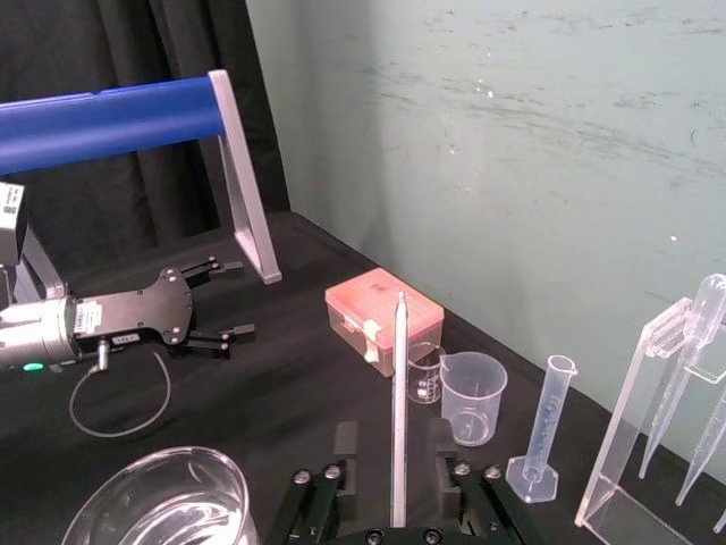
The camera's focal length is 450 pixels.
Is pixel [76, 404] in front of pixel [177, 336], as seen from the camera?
Nope.

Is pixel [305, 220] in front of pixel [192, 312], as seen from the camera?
Nope.

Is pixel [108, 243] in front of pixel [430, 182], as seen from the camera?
Nope.

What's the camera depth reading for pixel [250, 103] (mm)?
886

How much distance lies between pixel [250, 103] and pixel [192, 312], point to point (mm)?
616

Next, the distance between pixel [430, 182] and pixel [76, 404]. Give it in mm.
714

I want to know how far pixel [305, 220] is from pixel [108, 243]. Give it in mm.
647

